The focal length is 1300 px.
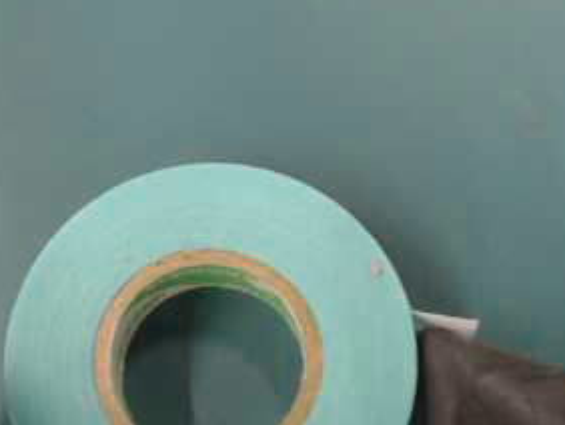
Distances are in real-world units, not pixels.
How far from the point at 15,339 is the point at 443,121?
67 mm

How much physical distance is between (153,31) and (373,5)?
3.2cm

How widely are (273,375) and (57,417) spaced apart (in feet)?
0.101

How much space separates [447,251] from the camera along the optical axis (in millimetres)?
181

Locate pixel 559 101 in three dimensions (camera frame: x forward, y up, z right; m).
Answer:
(0.187, 0.015, 0.038)

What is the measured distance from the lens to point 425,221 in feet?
0.599

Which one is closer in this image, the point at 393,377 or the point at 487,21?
the point at 393,377

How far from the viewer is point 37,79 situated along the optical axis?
0.191 metres

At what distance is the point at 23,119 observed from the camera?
0.189 meters

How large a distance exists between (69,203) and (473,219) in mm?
56

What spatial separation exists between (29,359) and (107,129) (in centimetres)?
3.9

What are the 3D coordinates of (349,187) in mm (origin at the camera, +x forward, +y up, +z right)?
(184, 3, 9)

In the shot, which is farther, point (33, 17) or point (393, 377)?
point (33, 17)

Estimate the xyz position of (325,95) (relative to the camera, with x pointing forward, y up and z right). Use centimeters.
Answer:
(18.9, 1.7, 0.6)

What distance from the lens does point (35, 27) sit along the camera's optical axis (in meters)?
0.193

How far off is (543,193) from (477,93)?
0.017 m

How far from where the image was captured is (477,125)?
0.187m

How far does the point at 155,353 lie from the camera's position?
17.8 centimetres

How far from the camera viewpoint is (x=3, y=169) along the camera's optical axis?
0.612ft

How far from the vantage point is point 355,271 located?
0.554 feet

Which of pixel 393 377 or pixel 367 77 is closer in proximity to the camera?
pixel 393 377
